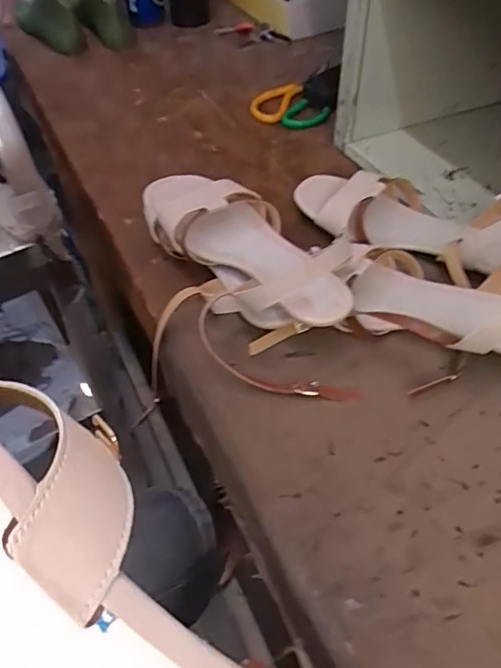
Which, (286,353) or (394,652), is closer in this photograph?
(394,652)

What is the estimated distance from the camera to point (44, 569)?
13.4cm

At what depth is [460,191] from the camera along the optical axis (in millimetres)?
587

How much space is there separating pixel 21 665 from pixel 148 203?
1.489 feet

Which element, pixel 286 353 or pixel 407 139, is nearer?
pixel 286 353

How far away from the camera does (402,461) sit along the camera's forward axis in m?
0.386

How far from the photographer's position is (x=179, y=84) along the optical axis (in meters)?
0.789

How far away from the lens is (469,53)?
645 millimetres

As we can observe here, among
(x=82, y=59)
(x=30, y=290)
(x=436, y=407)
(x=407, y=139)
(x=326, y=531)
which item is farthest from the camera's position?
(x=82, y=59)

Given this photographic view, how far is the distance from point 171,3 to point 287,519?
943mm

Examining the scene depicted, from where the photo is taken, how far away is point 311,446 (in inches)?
15.48

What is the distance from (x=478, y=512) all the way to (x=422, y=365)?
12.1cm

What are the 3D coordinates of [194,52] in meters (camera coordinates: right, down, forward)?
(-0.093, -0.473, 0.896)

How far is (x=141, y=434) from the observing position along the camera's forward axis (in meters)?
1.035

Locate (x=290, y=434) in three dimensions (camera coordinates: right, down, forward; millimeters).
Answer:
(29, 73, 399)

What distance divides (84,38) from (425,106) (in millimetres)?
609

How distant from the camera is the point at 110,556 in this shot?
0.472ft

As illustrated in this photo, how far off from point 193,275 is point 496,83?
489mm

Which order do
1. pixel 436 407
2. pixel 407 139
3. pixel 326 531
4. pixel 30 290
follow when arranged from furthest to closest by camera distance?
pixel 407 139 > pixel 30 290 > pixel 436 407 > pixel 326 531

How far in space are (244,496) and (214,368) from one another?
0.352 feet

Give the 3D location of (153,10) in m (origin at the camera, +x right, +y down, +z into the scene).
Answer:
(-0.180, -0.599, 0.984)

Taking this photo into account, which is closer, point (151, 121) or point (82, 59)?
point (151, 121)

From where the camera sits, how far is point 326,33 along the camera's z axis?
93.0cm
